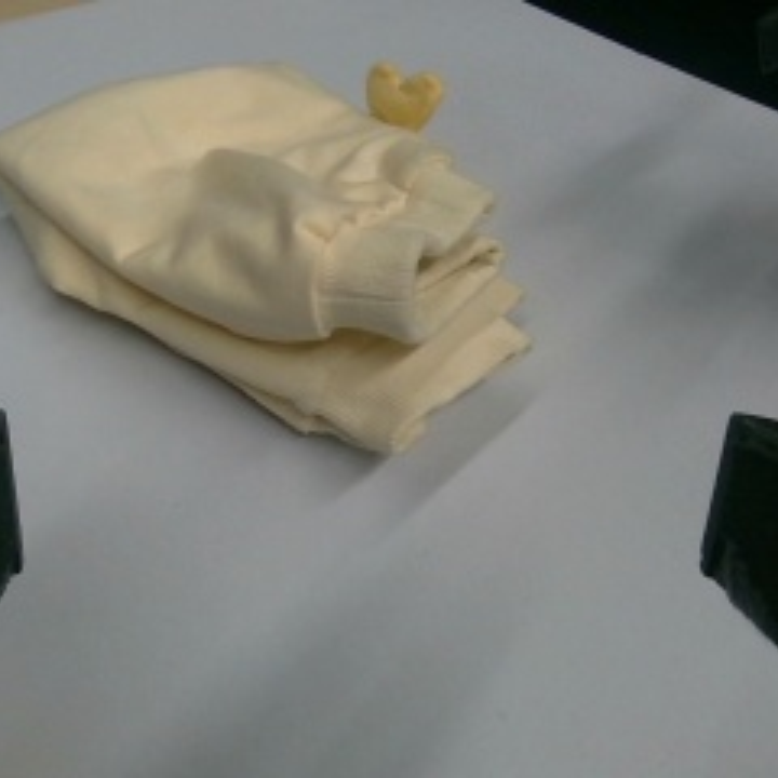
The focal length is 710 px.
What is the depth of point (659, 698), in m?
0.20
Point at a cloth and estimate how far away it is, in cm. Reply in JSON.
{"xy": [254, 218], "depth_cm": 21.9}
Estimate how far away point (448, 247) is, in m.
0.23
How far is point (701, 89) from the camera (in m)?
0.49
